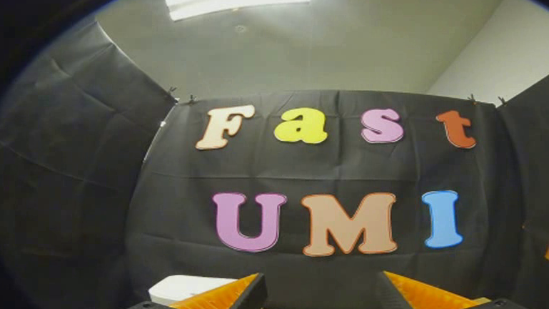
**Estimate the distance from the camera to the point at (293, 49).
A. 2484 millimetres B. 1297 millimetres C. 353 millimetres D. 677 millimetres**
A. 2484 millimetres

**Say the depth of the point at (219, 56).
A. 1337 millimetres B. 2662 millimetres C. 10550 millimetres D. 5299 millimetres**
B. 2662 millimetres

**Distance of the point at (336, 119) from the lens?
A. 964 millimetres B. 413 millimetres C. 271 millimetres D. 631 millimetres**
A. 964 millimetres

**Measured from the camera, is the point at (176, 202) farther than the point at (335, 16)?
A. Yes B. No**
B. No

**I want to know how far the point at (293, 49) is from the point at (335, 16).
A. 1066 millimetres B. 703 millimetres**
B. 703 millimetres

